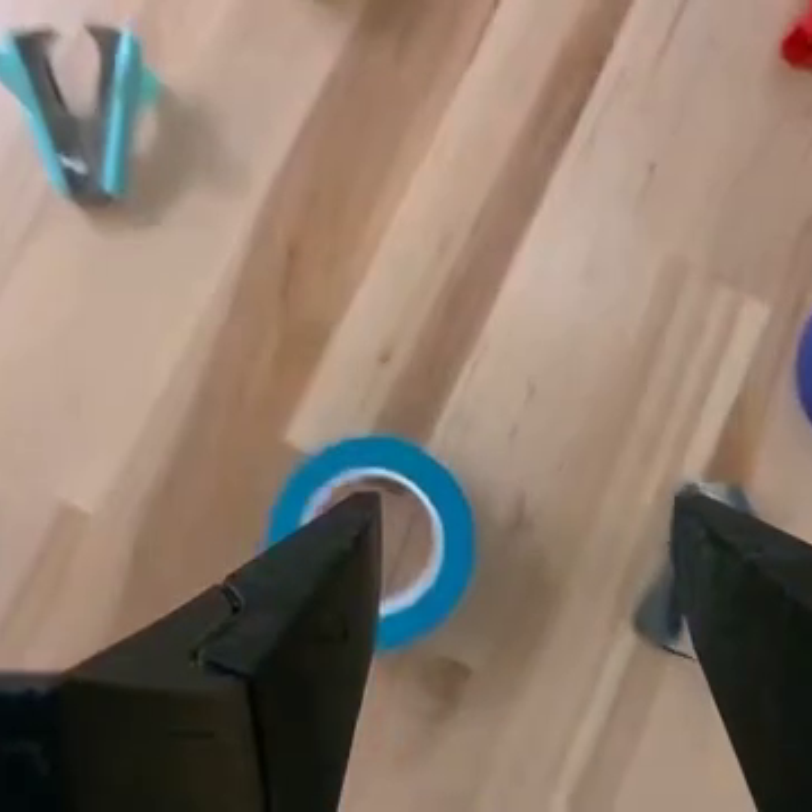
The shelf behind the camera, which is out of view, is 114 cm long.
<question>How much do the fingers need to go left or right to get in line with the light-blue tape roll at pixel <452, 542>, in centimeters? Use signs: + is left.</question>
<answer>1.4</answer>
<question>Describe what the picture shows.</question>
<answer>A black gripper is above a wooden surface with a blue roll of tape, a teal and dark staple remover, a small grey object, and parts of a red object and a purple-blue object at the right edge.</answer>
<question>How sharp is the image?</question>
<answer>Somewhat blurry</answer>
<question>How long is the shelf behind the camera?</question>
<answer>114 cm</answer>
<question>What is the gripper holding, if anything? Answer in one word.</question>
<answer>Nothing</answer>
<question>Per the end effector's camera, does it need to go up or down to point at the light-blue tape roll at pixel <452, 542>?</question>
<answer>down</answer>
